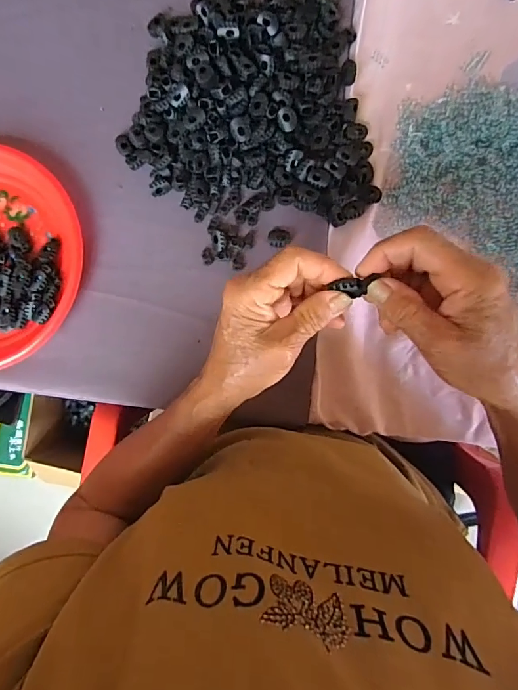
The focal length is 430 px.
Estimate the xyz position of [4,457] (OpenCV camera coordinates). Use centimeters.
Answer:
(-54.2, 23.6, 88.4)

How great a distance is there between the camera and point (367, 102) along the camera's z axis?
0.423 m

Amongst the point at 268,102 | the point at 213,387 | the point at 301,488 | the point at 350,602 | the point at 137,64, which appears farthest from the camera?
the point at 137,64

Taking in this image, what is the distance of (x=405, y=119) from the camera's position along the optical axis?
1.380ft

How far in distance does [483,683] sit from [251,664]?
0.340 ft

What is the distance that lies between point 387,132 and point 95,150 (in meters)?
0.299

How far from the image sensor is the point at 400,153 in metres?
0.417

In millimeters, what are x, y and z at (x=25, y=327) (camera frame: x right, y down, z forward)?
(-242, -19, 425)

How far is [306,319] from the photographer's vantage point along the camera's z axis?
267mm

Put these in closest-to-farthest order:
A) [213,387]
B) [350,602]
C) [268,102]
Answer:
[350,602], [213,387], [268,102]

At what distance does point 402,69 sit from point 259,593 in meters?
0.467

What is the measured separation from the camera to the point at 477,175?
1.338 feet

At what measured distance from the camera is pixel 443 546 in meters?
0.275

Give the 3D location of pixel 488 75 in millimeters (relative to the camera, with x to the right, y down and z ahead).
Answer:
(219, -262, 419)

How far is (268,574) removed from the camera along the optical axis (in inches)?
9.03

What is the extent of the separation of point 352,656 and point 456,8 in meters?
0.538

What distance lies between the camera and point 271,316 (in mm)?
269

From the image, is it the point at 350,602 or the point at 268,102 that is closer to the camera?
the point at 350,602

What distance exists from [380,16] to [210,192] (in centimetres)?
24.3

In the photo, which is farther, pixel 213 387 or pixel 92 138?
pixel 92 138

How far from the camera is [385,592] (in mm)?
238

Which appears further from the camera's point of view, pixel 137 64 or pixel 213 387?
pixel 137 64

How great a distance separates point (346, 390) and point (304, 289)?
162 mm
